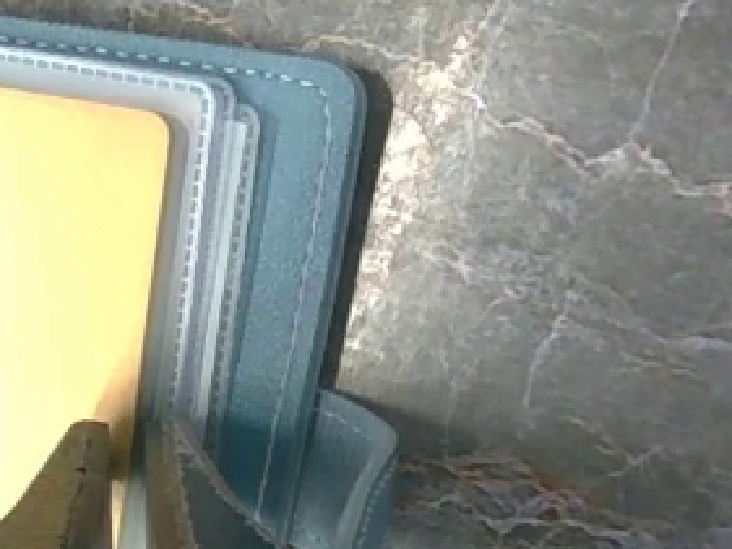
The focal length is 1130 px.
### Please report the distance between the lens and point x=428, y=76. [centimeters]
14.0

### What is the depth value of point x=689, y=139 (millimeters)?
130

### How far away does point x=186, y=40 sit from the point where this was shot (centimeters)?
14.8

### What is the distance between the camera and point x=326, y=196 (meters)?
0.139

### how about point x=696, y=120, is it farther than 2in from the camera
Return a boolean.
true

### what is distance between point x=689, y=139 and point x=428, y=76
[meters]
0.030

